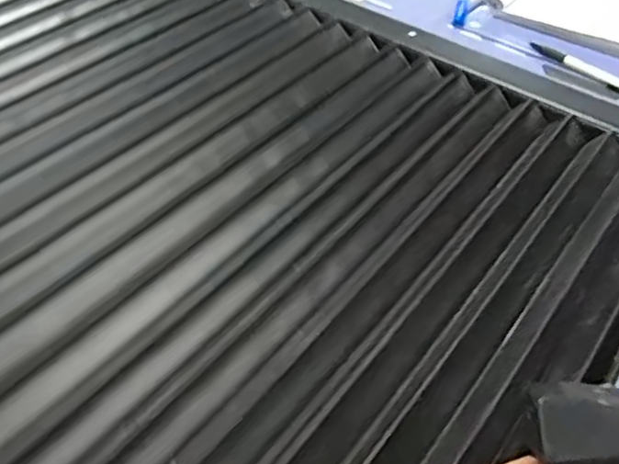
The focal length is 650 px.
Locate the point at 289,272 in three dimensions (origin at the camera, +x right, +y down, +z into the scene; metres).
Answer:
(-0.013, 0.025, 0.513)

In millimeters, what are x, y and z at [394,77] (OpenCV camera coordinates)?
(86, -158, 640)

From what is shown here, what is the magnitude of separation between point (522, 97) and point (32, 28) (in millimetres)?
546

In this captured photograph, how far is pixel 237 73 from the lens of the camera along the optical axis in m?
0.67

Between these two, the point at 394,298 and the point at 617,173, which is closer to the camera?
the point at 394,298

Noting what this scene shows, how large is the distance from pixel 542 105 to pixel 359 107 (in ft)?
0.57

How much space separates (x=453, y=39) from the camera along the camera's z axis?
26.58 inches

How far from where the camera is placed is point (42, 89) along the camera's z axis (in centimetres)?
67.6

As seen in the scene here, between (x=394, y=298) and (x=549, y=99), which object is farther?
(x=549, y=99)

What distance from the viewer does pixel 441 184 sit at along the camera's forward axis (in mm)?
559

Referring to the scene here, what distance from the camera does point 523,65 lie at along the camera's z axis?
0.63m

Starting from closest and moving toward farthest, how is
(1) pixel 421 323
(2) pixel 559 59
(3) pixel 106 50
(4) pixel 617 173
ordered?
(1) pixel 421 323 < (4) pixel 617 173 < (2) pixel 559 59 < (3) pixel 106 50

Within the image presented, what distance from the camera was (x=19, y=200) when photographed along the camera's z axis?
580 millimetres

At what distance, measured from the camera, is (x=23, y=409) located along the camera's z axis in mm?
472

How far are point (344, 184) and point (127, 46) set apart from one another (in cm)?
32.1

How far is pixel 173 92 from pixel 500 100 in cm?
32.7

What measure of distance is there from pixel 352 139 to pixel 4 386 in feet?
1.04

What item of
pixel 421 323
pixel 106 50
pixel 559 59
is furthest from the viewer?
pixel 106 50

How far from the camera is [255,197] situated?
1.848 ft

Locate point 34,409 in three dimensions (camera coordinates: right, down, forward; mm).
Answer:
(-172, 105, 472)

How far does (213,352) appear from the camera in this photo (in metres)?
0.48

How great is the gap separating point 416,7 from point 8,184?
1.482 ft
